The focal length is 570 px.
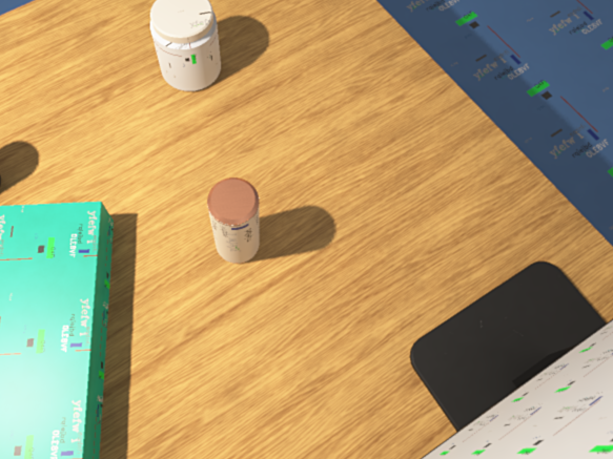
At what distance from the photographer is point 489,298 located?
0.69 m

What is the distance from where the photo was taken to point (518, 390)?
1.645 ft

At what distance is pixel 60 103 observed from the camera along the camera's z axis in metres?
0.76

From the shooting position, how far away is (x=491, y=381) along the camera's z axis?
0.66m

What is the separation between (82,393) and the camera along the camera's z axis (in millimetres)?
567

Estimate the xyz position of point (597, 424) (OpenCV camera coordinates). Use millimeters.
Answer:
(133, 89, 278)

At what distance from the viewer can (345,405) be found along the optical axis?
644 mm

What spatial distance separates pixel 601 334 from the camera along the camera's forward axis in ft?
1.65

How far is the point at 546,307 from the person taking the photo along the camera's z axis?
69.2 cm

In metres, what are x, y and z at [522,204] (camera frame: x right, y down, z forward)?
(0.273, -0.033, 0.751)

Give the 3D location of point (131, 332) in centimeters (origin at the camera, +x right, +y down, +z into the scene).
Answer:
(-20.1, 11.8, 65.3)

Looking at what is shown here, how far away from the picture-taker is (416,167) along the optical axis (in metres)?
0.76
